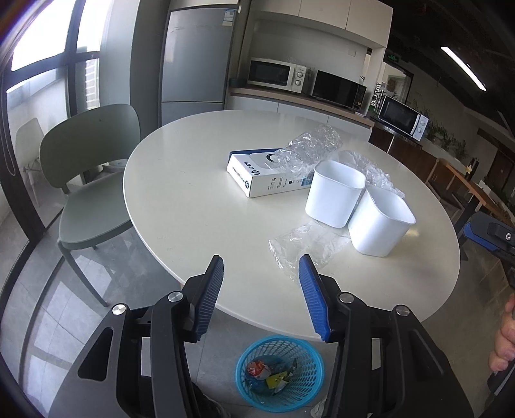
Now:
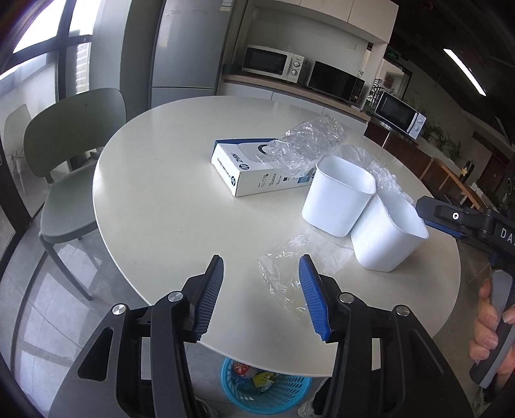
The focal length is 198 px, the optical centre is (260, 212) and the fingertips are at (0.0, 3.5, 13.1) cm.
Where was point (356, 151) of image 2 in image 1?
[352, 155]
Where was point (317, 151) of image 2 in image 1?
[315, 157]
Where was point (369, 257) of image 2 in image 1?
[364, 244]
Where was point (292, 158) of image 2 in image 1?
[294, 164]
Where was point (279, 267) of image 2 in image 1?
[285, 248]
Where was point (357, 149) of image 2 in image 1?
[353, 153]
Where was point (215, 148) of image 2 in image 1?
[230, 158]
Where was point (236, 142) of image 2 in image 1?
[248, 153]
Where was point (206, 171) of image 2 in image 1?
[222, 177]
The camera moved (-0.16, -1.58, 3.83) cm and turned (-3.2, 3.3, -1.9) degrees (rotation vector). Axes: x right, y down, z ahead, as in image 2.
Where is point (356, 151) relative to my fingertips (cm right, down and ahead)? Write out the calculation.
Same point in image 1: (352, 155)
Lens distortion: significant, but it mostly cancels in the depth
With the camera's turn undone = (352, 155) rotated by (3.2, -3.3, 1.9) degrees = (342, 147)
Shift in x = 342 - 356 = -14 px
Pixels from centre = 342 - 260 = 82 px
Depth = (focal length * move right - pixels from centre * move ahead) / shift = (198 * (-0.16) - 82 * 3.83) / (-14) = (-31.68 - 314.06) / (-14) = -345.74 / (-14) = 24.7 cm
Right of the camera ~ 13.5 cm
Down from the camera ~ -8.6 cm
Offset = (right, down, depth) - fingertips = (13.5, -8.6, 24.7) - (0.0, 3.5, 13.1) = (13.5, -12.1, 11.6) cm
Between the fingers? no
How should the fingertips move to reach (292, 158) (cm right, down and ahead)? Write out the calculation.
Same point in image 1: (294, 164)
Lens distortion: small
With the camera's turn undone = (294, 164) rotated by (3.2, -3.3, 1.9) degrees = (285, 154)
Shift in x = 285 - 292 = -7 px, too small to triangulate
Depth ~ 19.8 cm
Right of the camera ~ 3.3 cm
Down from the camera ~ -5.6 cm
Offset = (right, down, depth) - fingertips = (3.3, -5.6, 19.8) - (0.0, 3.5, 13.1) = (3.3, -9.1, 6.7) cm
Between the fingers? no
